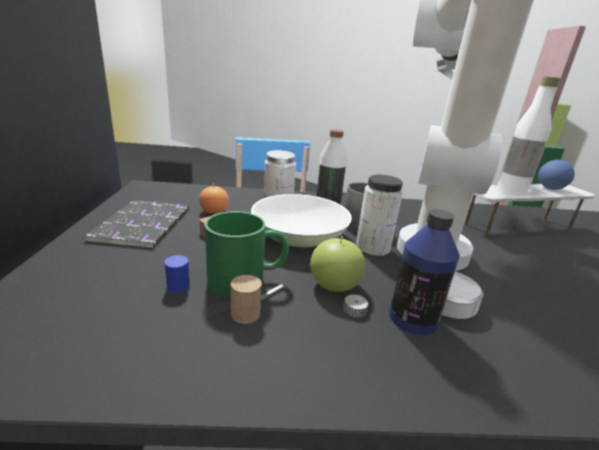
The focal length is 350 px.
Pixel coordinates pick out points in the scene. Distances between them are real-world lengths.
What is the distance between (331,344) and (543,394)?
239 mm

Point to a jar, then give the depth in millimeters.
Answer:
(379, 214), 607 millimeters

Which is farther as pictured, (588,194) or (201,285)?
(588,194)

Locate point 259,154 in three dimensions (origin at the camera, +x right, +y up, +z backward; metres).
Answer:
(-0.227, 0.400, -1.990)

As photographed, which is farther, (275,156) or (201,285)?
(275,156)

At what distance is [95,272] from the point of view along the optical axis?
53.1 cm

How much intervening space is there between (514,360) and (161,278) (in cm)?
49.3

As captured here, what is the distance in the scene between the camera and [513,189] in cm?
74.0

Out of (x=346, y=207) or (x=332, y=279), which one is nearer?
(x=332, y=279)

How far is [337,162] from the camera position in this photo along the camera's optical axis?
762 millimetres

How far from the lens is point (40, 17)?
595 mm

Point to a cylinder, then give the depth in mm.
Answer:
(245, 299), 440 mm

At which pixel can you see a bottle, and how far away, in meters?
(332, 168), 0.767 meters

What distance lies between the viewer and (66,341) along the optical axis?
40.6 cm

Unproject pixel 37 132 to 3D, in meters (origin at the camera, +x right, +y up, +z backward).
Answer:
(-0.452, 0.159, -0.604)

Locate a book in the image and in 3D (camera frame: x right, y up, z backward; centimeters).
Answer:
(139, 225), at (-30.2, 0.0, -66.2)

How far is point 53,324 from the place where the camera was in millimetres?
428

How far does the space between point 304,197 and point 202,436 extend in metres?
0.509

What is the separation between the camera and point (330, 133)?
0.758 m

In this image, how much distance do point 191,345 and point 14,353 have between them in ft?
0.614

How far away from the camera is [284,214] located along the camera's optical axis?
74.3 cm
